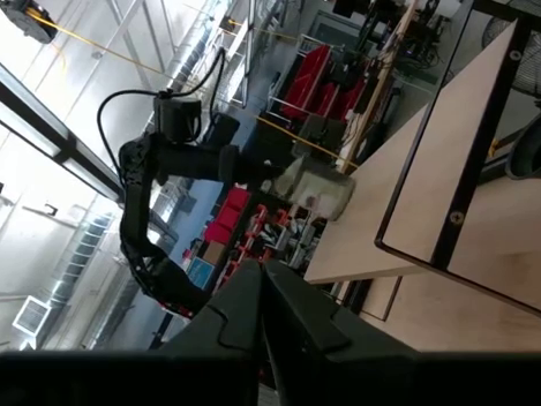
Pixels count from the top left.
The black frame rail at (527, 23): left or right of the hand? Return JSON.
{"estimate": "right"}
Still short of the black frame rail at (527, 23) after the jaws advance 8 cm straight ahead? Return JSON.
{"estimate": true}
